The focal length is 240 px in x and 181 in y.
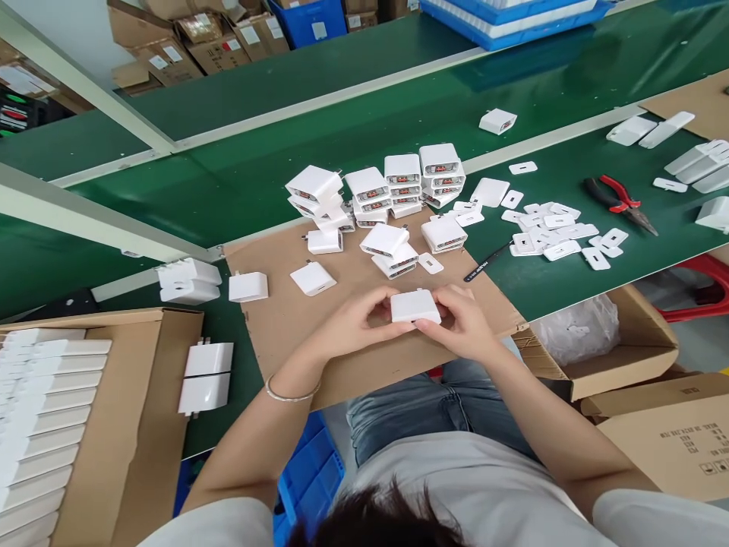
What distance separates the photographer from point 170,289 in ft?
1.296

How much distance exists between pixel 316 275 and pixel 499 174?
1.368 feet

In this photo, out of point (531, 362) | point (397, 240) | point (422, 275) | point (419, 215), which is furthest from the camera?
point (531, 362)

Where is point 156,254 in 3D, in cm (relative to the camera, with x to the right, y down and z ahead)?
(-31.4, -3.8, 40.0)

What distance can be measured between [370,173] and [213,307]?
0.383m

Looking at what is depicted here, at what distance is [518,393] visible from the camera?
0.263 meters

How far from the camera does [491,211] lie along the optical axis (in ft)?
1.313

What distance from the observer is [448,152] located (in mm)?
331

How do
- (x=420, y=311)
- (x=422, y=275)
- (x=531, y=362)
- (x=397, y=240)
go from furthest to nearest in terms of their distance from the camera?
1. (x=531, y=362)
2. (x=422, y=275)
3. (x=397, y=240)
4. (x=420, y=311)

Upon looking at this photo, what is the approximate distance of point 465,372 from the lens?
44.2cm

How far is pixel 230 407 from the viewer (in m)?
0.346

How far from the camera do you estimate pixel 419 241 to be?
39.3cm

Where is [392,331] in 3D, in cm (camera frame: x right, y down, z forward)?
(3.0, 8.0, 24.5)

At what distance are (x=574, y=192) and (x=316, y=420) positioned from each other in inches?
49.81

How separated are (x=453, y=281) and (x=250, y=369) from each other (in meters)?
0.348

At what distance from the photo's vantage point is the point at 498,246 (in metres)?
0.366

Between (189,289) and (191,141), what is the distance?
1.824ft

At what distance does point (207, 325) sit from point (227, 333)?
1.89 inches

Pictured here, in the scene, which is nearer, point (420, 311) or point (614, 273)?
point (420, 311)

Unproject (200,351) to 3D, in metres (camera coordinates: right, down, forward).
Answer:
(-0.231, 0.147, 0.366)

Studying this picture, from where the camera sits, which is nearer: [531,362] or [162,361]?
[162,361]

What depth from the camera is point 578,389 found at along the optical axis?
0.586m
